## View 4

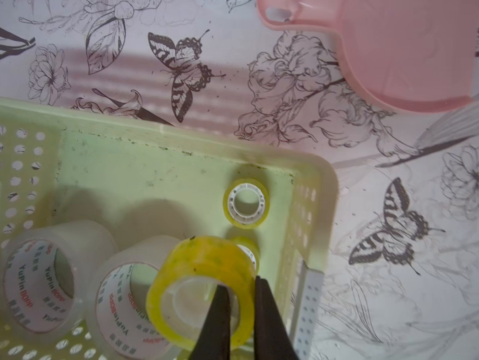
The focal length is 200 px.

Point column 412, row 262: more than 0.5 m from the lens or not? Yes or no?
no
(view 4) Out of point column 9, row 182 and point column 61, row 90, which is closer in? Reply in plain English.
It's point column 9, row 182.
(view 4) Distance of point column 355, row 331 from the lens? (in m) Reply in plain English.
I'd estimate 0.202 m.
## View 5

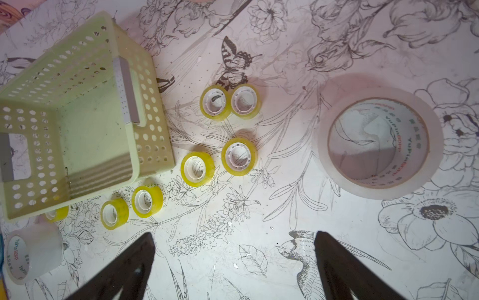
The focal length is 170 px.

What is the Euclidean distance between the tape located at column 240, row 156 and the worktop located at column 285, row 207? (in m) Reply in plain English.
Just about 0.089 m.
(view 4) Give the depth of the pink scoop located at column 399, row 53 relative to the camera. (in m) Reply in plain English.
About 0.188 m from the camera.
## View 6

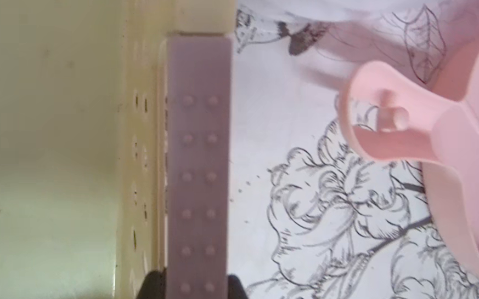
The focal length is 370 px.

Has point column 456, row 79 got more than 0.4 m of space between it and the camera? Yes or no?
no
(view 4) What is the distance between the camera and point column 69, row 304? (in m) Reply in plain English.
0.229 m.
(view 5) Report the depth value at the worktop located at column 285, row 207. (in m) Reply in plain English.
The camera is 0.223 m from the worktop located at column 285, row 207.
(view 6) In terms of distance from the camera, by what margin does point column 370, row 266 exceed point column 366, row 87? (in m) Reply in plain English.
Close to 0.046 m.
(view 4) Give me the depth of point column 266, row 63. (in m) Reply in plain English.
Estimated at 0.207 m.
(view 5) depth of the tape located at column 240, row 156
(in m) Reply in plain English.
Somewhere near 0.244 m.
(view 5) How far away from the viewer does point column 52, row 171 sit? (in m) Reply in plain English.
Depth: 0.330 m.
